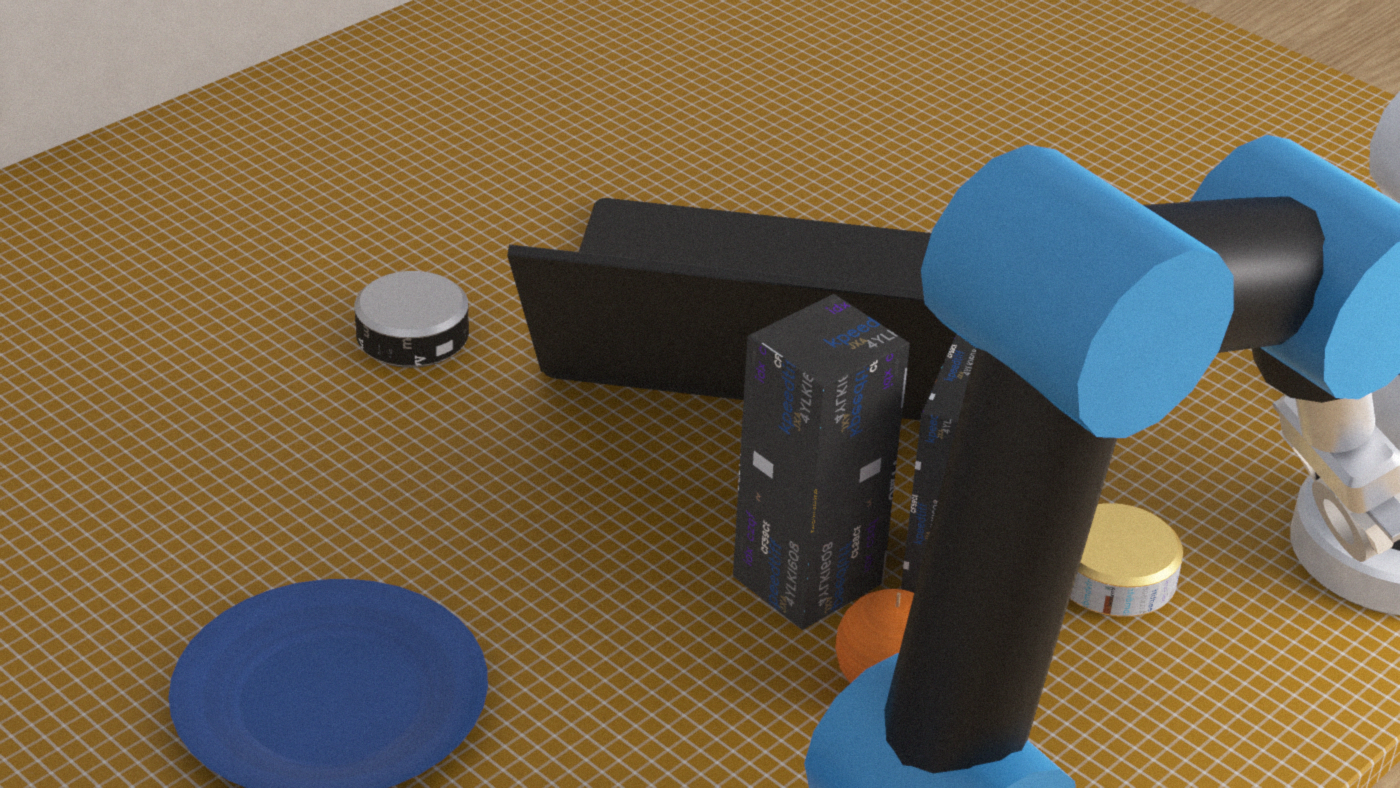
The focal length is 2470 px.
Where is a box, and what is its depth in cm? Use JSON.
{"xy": [818, 458], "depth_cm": 153.8}
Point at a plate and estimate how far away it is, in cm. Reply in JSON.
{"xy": [328, 687], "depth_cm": 156.0}
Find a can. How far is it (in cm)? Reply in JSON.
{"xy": [1127, 563], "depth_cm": 163.9}
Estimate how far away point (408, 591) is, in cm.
161.7
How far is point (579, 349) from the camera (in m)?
1.78
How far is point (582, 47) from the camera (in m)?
2.24
